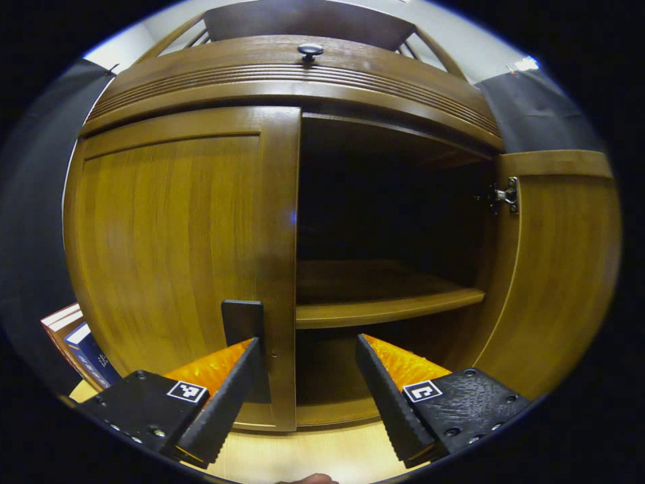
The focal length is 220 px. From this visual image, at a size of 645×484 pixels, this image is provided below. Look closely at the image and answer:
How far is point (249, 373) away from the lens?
112mm

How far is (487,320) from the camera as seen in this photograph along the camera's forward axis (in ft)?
0.714

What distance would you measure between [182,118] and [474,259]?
405mm

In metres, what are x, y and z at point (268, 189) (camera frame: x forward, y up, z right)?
(0.166, 0.049, -0.044)

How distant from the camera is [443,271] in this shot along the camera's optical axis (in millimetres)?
334

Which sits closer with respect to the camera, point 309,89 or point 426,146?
point 309,89

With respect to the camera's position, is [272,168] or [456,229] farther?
[456,229]

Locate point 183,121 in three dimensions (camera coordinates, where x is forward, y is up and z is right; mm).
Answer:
(131, 122, -121)

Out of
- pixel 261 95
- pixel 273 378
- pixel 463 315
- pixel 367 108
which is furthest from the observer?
pixel 463 315

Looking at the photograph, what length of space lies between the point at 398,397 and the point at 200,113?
256 millimetres

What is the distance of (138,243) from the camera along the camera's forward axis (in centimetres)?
14.5

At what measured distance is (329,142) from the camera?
24.3cm

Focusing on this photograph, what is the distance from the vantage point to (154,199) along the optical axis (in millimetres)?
142

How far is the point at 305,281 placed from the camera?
0.320 m

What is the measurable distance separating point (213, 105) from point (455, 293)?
37.2 cm

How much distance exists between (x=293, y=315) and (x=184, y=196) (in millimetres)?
157

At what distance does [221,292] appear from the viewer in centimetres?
17.3
